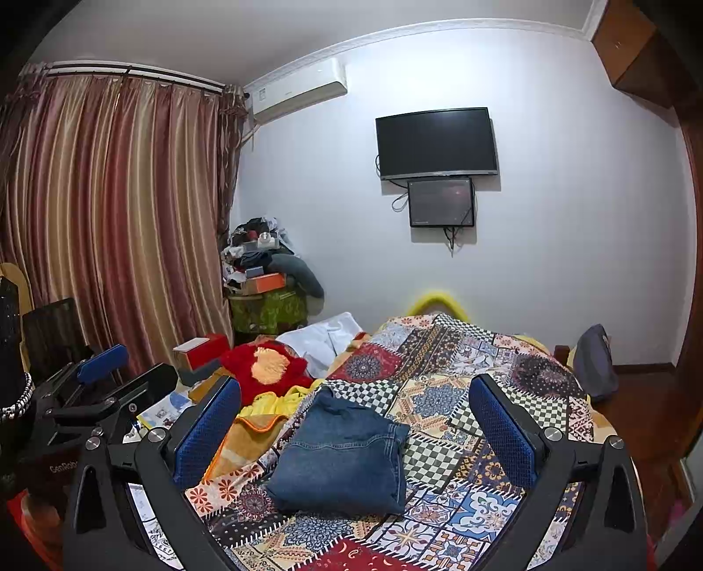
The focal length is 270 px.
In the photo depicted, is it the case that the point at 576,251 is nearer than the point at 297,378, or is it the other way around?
the point at 297,378

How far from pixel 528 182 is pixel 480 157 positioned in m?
0.329

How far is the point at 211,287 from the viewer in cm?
178.4

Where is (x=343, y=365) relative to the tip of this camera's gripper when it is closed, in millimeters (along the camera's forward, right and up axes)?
(714, -34, -184)

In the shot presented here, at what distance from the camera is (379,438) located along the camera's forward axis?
1.307 feet

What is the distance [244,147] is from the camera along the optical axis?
6.751ft

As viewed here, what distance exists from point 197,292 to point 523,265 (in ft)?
7.159

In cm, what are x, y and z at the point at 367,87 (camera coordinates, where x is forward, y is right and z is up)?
(149.5, 9.3, 147.4)

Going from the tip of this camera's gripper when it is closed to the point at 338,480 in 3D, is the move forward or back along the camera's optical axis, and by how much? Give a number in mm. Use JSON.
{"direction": "forward", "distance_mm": 198}

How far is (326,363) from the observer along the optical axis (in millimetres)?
1025

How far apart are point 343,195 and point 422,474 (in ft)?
5.742

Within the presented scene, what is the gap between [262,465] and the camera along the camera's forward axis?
449 mm

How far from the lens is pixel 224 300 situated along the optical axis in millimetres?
1844

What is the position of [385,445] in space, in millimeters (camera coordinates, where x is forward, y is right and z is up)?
(381, 50, -238)

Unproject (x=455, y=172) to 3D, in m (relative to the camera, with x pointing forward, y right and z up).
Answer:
(1.389, 0.597, 0.725)

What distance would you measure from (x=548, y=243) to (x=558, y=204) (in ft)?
0.834

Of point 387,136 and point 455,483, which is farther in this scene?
point 387,136

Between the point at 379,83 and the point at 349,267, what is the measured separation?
1.379 meters

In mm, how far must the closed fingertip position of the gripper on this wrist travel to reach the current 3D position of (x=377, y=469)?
306

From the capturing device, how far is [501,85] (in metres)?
1.122

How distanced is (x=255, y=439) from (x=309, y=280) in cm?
150.4

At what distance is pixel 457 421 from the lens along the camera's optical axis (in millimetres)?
482

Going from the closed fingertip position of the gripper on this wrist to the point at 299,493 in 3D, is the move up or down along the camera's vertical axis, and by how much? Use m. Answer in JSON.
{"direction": "down", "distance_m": 0.263}

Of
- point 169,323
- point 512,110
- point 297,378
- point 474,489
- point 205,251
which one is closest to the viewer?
point 474,489

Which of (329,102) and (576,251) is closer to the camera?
(576,251)

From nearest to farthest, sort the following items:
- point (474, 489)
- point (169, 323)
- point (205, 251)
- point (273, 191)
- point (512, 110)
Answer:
point (474, 489) < point (512, 110) < point (169, 323) < point (205, 251) < point (273, 191)

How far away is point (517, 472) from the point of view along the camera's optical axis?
67 mm
